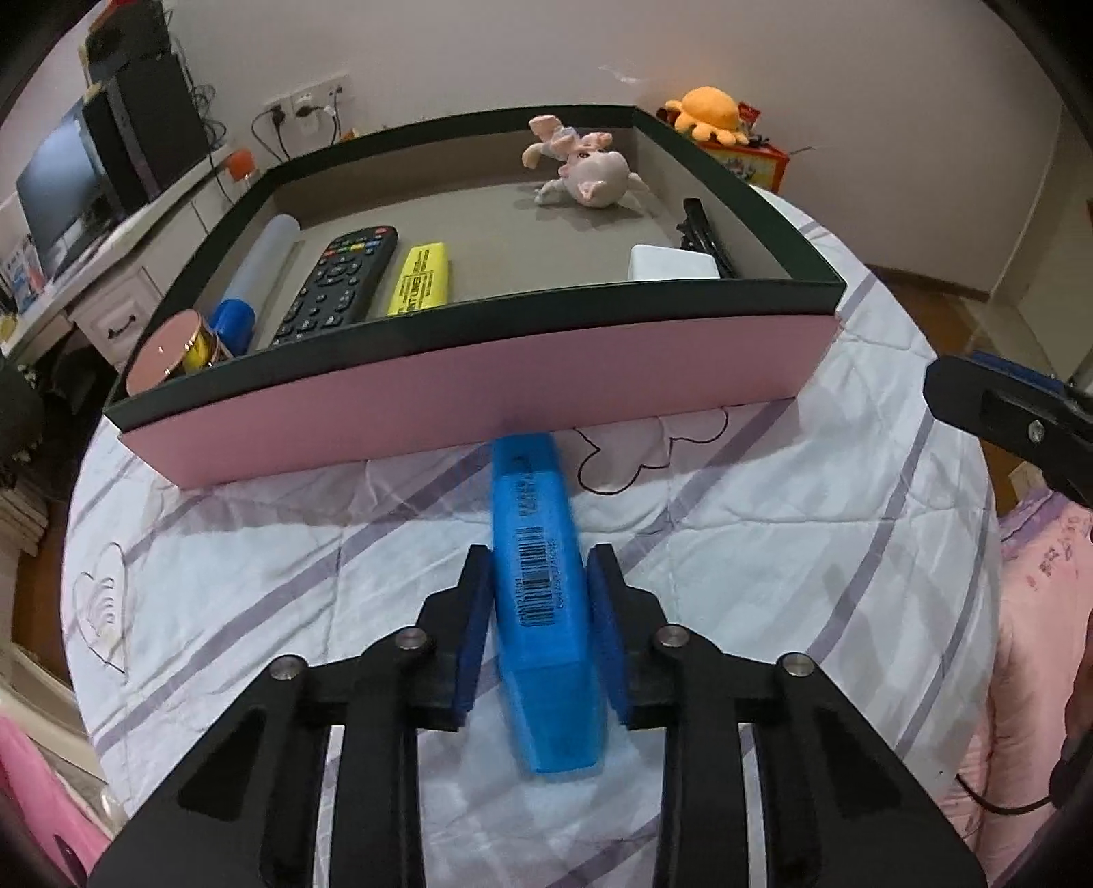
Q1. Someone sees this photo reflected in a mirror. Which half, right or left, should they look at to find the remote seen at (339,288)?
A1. Right

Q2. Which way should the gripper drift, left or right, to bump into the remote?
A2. Left

